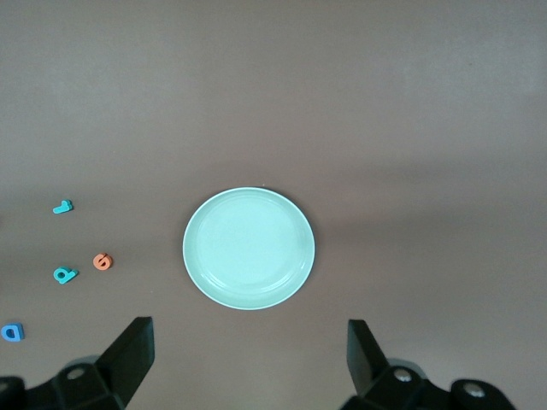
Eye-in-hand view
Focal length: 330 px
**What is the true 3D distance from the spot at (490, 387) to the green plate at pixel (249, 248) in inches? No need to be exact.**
17 inches

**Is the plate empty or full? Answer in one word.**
Empty

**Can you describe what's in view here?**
A round, light turquoise plate sits on a plain greyish-brown surface. To its left are a few small, colourful letter-shaped pieces in teal, orange and blue. Two dark gripper fingers reach in from the bottom edge.

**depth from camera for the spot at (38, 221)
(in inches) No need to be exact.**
20 inches

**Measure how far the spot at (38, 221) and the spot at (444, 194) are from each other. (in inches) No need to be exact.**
24 inches

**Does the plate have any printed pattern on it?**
No, its surface is a plain, solid colour.

